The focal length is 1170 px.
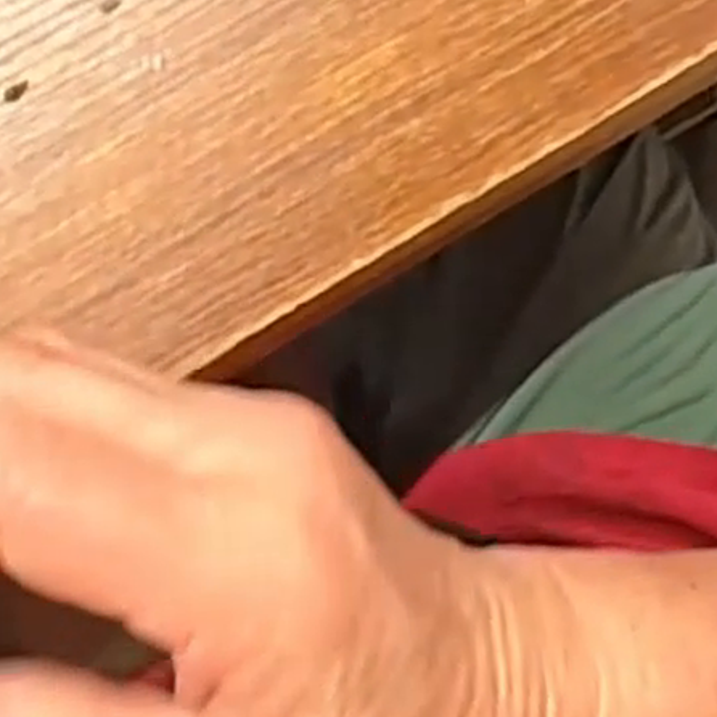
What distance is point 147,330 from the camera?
0.279 m

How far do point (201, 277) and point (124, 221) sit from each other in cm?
2.3

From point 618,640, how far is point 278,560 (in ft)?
0.287

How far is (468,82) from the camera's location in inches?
11.53

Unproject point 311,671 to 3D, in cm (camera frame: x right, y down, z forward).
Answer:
(-0.7, 4.8, 18.6)

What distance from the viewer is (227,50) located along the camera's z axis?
289 mm

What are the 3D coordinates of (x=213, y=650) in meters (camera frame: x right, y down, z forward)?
(-0.022, 0.044, 0.184)

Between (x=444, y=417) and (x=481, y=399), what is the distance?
0.016m

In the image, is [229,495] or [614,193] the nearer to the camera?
[229,495]

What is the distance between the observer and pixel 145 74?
288mm

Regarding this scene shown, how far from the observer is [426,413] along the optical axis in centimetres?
41.9

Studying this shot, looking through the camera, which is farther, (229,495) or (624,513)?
(624,513)

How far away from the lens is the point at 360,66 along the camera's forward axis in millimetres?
291

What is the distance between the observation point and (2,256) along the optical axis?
0.281 metres

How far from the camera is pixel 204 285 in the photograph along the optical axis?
283 mm

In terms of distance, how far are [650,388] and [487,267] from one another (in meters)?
0.070

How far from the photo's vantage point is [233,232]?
0.286 metres

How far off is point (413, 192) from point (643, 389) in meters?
0.152

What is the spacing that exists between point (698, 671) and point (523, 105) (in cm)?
14.1

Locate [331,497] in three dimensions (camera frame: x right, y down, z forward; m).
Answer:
(-0.004, 0.023, 0.196)
